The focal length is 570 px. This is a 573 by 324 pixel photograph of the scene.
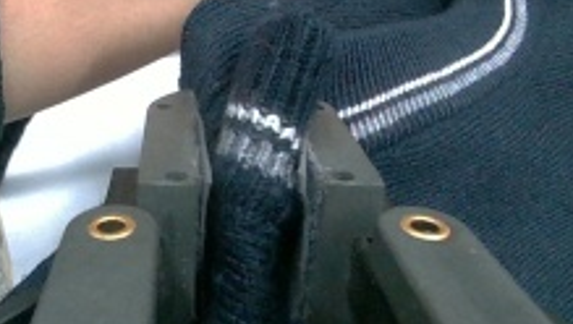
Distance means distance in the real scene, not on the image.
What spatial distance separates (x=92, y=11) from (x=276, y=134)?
0.06 m

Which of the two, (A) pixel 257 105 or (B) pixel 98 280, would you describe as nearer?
(B) pixel 98 280

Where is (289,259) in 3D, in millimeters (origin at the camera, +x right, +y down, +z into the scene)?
(0, 15, 91)

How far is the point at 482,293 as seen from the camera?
6.6cm

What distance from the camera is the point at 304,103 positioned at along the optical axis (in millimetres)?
96

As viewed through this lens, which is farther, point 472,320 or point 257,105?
point 257,105

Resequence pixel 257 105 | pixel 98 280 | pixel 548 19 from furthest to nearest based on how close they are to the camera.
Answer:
pixel 548 19, pixel 257 105, pixel 98 280

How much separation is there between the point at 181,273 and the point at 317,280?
2.0 centimetres

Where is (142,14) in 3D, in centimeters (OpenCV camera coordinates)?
(-3.2, -3.3, 12.2)

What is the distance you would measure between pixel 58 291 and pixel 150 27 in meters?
0.08

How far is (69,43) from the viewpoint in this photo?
0.396 feet

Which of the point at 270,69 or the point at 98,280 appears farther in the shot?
the point at 270,69

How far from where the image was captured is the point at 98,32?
0.12m

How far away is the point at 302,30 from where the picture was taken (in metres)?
0.10

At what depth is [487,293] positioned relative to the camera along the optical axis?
0.07 m

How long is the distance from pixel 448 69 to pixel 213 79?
7.6 cm

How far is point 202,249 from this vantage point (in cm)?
8.7

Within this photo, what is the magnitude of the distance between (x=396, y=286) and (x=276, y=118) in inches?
1.39

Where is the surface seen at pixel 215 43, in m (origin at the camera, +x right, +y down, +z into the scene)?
(-0.014, -0.023, 0.110)

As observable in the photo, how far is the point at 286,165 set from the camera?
0.300ft

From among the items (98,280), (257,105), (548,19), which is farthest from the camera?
(548,19)

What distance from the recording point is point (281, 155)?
9.2 centimetres
